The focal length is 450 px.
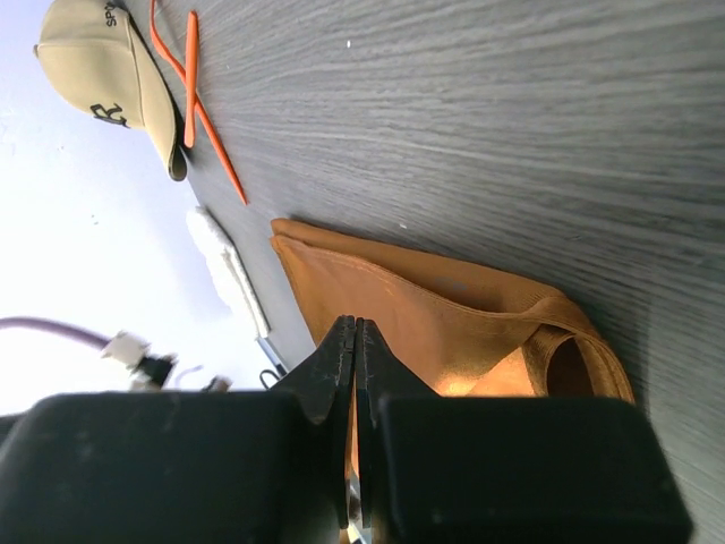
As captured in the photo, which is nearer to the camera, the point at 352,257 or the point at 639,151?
the point at 639,151

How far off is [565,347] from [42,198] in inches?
33.26

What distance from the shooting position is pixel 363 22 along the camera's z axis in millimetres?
130

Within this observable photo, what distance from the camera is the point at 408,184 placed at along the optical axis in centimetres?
15.0

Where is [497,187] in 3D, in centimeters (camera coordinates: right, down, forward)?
(3.4, -2.1, 11.3)

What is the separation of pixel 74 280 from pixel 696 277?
90.3 centimetres

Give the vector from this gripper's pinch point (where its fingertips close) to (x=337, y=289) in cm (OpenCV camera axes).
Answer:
(-1.2, -0.8, 8.5)

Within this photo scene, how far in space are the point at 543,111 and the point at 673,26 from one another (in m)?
0.028

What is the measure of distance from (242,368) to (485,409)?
103.5cm

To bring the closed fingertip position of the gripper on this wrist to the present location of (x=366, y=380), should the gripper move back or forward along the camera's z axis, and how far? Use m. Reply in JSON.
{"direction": "back", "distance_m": 0.061}

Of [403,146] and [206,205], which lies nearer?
[403,146]

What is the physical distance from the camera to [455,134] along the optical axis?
0.118m

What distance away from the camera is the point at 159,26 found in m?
0.381

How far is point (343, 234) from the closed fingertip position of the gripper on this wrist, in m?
0.084

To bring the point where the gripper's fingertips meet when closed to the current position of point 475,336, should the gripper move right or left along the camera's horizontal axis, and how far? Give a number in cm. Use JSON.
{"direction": "right", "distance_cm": 3.7}

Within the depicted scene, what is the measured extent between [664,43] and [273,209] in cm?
28.2

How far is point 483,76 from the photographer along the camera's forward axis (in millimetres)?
101

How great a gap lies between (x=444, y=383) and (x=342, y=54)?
0.122 meters

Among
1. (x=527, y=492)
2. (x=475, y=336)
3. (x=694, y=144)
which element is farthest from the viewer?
(x=475, y=336)

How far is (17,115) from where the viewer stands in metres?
0.666

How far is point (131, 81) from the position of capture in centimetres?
51.6

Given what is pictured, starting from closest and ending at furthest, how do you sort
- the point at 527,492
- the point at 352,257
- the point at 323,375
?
the point at 527,492, the point at 323,375, the point at 352,257

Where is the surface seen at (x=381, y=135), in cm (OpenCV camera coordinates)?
(0.6, -4.6, 15.1)

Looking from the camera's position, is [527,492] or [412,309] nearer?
[527,492]

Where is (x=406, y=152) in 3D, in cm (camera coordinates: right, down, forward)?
(1.3, -3.8, 14.3)

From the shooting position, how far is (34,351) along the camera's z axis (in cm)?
78.2

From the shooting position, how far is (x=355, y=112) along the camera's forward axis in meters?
0.158
